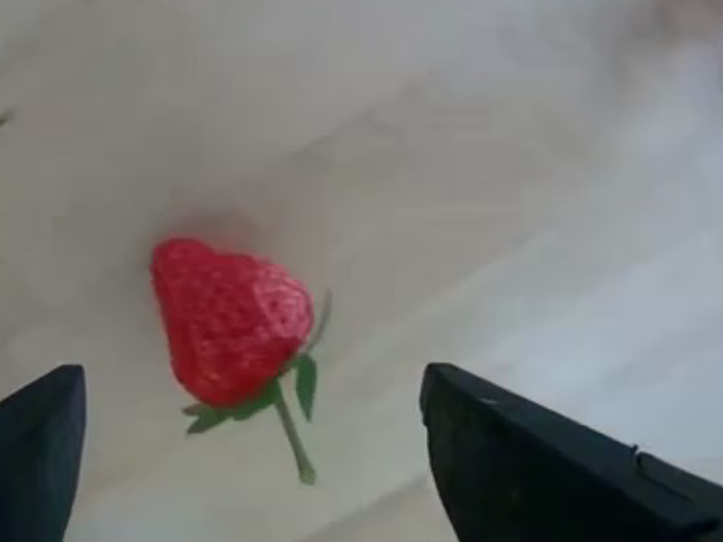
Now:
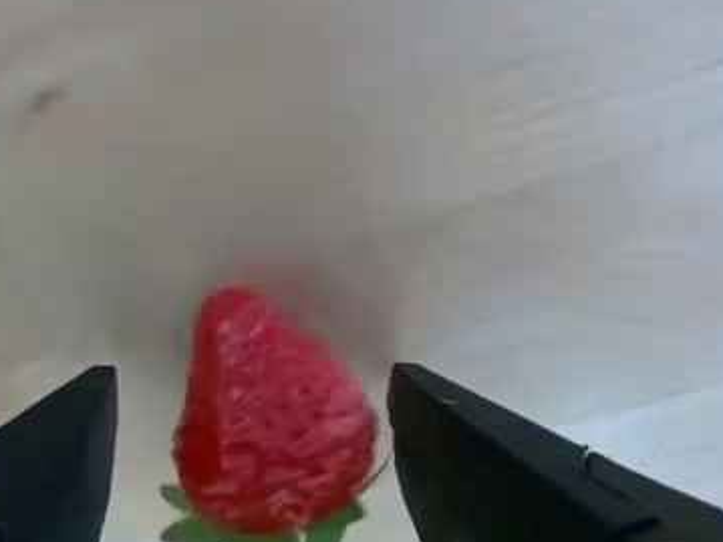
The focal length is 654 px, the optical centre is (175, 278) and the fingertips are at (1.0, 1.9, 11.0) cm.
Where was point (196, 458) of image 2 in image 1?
[186, 365]
